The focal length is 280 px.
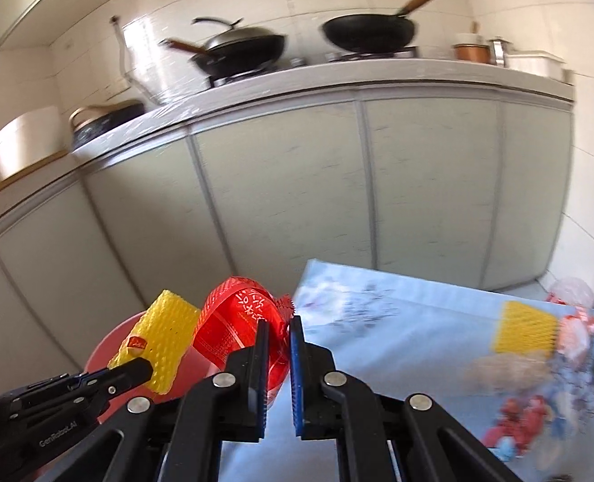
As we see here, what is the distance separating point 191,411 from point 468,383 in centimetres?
26.4

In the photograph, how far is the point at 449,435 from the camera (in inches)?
1.99

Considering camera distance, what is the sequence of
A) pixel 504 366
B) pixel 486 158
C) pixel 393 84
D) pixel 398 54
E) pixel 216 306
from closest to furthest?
pixel 216 306
pixel 504 366
pixel 393 84
pixel 486 158
pixel 398 54

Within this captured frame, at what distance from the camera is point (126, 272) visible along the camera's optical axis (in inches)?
31.44

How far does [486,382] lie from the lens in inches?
7.37

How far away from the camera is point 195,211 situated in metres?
0.69

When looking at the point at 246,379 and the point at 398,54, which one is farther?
the point at 398,54

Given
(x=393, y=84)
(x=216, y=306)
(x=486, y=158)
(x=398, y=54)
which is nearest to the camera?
(x=216, y=306)

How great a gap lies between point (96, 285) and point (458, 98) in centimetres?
109.5

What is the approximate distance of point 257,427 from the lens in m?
0.06

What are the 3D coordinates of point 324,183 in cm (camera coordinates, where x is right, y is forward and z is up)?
(6.7, 65.2, 13.7)

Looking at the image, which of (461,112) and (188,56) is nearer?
(461,112)

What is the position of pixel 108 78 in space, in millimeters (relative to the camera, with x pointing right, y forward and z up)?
(-896, 951, 820)

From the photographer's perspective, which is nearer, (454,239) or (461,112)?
(461,112)

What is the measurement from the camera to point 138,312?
0.82 m

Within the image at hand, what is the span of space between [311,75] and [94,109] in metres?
0.69

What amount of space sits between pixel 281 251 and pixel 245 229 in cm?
11.5

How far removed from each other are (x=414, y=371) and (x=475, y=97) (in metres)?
0.65

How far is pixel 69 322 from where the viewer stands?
1.708 ft

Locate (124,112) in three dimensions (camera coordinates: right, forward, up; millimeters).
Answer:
(-552, 714, 432)

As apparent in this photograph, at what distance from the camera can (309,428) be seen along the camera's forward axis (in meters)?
0.06

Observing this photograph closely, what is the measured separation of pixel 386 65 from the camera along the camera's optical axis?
1.623 ft

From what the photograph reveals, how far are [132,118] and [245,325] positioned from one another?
0.93m
